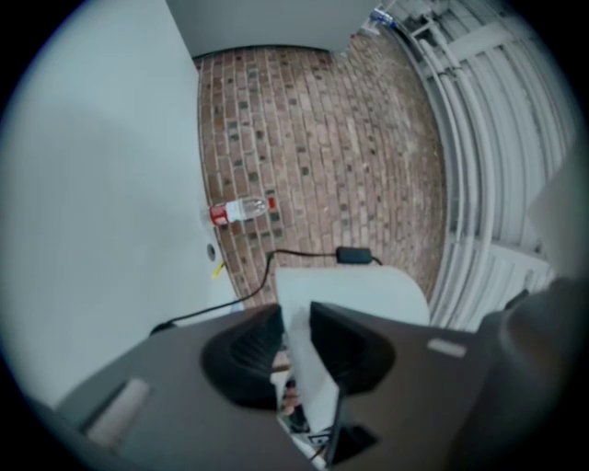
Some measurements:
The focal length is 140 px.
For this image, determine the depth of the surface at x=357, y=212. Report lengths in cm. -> 68.5 centimetres or so.
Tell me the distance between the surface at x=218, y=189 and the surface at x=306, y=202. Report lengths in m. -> I get 0.390 metres.
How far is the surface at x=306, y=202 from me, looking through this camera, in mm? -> 623 millimetres.
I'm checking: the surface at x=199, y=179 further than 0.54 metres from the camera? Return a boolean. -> False
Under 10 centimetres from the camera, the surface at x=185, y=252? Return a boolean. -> False
